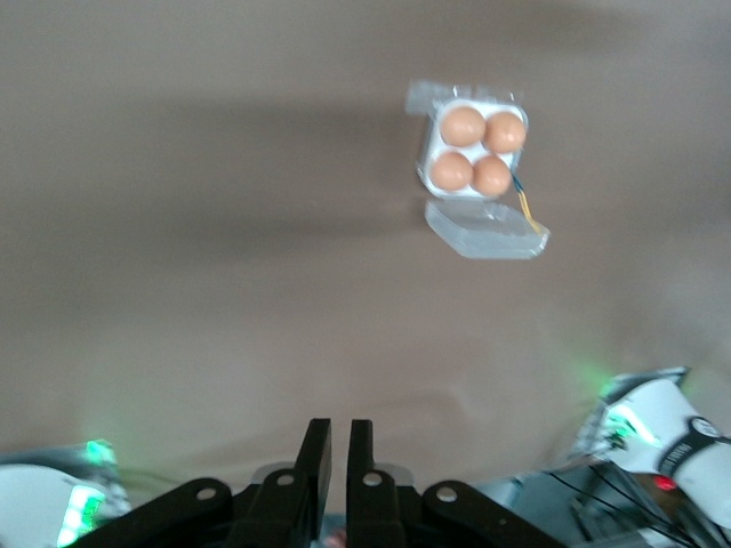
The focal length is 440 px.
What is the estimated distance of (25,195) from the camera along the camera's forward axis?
397 millimetres

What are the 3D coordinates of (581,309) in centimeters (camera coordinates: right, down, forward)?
(33.2, 4.8, 68.8)

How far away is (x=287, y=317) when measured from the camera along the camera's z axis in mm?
547

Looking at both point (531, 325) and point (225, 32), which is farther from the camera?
point (531, 325)

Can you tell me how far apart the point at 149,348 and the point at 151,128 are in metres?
0.257

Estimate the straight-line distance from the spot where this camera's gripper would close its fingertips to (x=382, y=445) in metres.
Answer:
0.614

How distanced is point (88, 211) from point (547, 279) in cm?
56.8

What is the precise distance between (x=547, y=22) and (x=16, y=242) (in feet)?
1.833

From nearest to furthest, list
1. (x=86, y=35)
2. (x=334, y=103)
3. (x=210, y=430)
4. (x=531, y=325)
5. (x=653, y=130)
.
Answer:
(x=86, y=35), (x=334, y=103), (x=653, y=130), (x=210, y=430), (x=531, y=325)

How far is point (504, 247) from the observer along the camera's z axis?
1.319 ft

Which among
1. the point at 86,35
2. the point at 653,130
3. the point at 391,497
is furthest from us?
the point at 653,130

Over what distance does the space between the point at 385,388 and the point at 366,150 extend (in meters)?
0.362

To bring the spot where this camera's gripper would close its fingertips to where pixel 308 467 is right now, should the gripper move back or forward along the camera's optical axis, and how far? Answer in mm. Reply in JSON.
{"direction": "back", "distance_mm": 37}

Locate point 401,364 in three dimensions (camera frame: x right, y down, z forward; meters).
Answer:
(0.047, 0.125, 0.645)

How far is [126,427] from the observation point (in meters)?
0.571

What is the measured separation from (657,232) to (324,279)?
48.9cm

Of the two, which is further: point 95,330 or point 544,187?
point 544,187

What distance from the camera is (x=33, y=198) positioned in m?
0.400

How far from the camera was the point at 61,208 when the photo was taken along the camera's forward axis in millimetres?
411

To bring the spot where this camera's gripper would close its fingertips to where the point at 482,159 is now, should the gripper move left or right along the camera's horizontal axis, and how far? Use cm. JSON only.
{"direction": "right", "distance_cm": 12.9}

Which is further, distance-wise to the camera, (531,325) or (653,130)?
(531,325)

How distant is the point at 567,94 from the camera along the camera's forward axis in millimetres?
485

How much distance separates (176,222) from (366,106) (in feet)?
0.731

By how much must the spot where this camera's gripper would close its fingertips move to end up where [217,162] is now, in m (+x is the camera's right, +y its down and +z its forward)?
(-0.136, -0.175, 0.263)

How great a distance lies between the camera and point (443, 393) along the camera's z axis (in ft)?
2.319

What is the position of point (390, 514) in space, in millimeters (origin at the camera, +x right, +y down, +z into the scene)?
(5, 54, 100)

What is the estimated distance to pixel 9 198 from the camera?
0.395m
